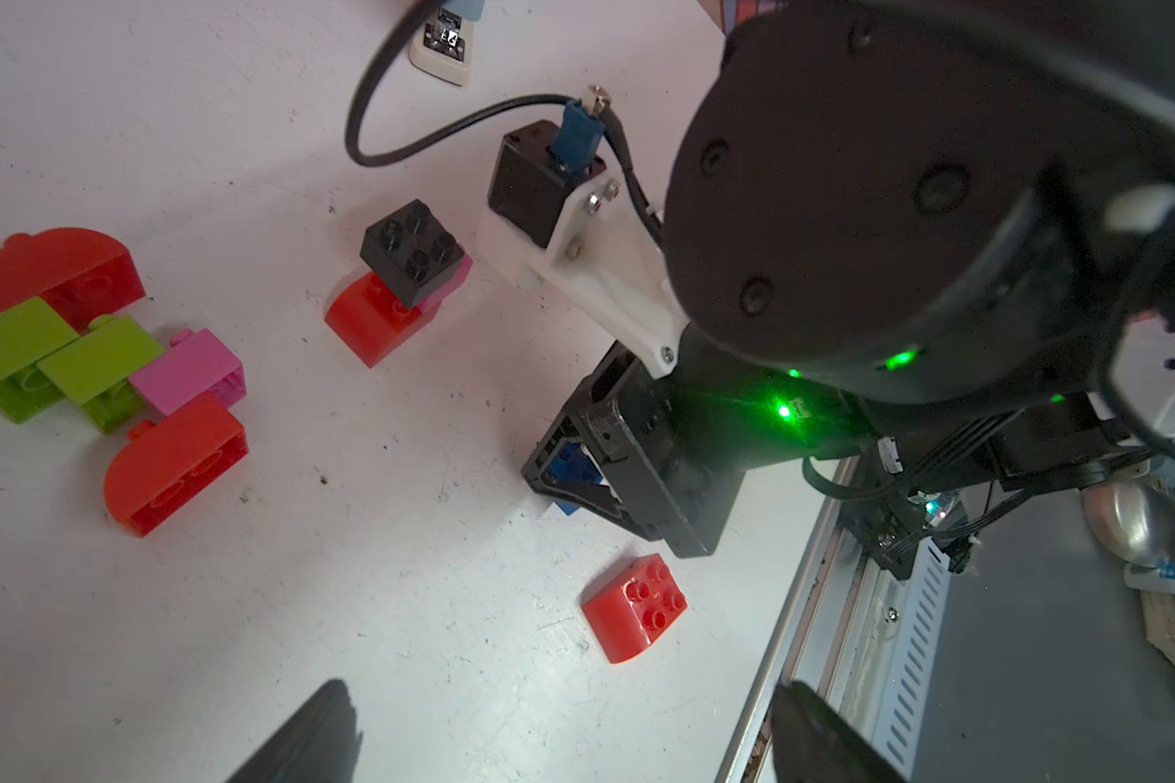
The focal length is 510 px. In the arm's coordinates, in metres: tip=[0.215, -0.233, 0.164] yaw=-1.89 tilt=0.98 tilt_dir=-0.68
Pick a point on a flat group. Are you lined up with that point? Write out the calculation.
Flat group: at (92, 357)
Going straight down, the gripper lands at: (393, 685)
Gap right in the picture ≈ -0.123 m
Gap up in the picture ≈ 0.101 m
Picture right, in the arm's axes = (cos(yaw), sin(yaw)) = (cos(-1.89), sin(-1.89)) = (-0.314, -0.949)
Picture up, in the arm's axes = (-sin(yaw), cos(yaw)) = (0.949, -0.314)
Move = gap right × picture right + gap up × picture up = -0.123 × (-0.314, -0.949) + 0.101 × (0.949, -0.314) = (0.134, 0.085) m
Goal = tip + move = (0.215, -0.233) + (0.134, 0.085) = (0.349, -0.148) m
Length of the move = √(0.134² + 0.085²) = 0.159 m
Lined up (within 0.02 m)? 0.159 ≥ 0.02, so no
